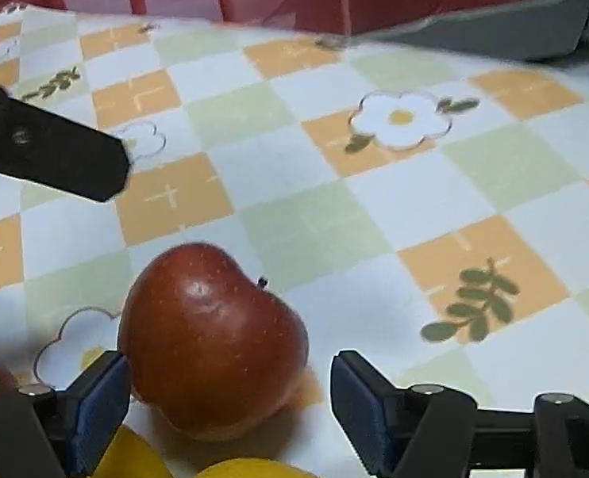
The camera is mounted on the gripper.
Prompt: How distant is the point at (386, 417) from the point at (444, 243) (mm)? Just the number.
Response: 161

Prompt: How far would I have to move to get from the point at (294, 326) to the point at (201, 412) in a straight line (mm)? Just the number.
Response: 39

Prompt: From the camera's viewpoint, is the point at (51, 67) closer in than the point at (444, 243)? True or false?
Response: False

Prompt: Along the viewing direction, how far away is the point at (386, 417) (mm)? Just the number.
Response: 104

